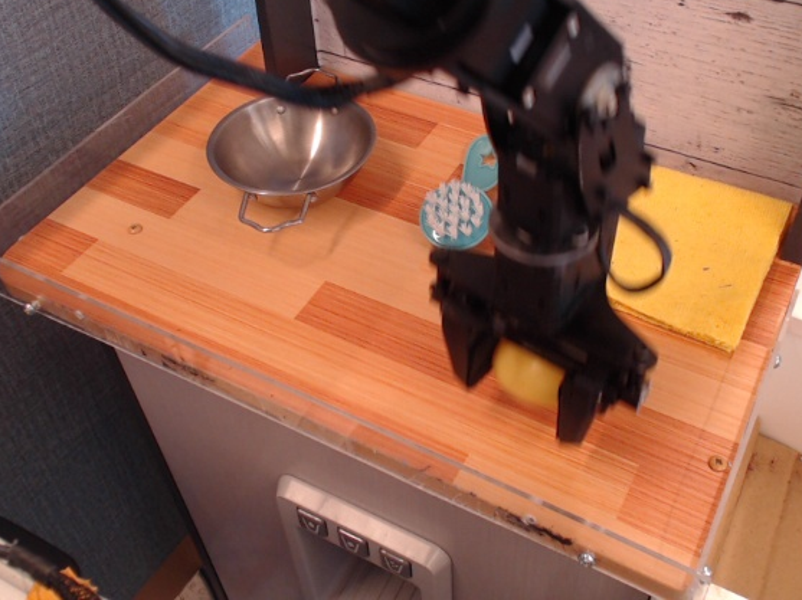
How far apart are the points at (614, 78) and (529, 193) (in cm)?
5.5
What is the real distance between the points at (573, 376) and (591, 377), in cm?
0.8
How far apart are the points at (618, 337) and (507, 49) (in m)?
0.149
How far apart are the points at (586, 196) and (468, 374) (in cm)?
13.7
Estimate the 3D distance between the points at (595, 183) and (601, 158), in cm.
0.9
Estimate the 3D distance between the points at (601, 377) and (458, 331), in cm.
6.5
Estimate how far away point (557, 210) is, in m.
0.290
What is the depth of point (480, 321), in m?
0.373
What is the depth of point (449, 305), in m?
0.368
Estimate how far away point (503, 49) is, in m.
0.222
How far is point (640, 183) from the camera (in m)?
0.303
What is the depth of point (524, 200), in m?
0.299
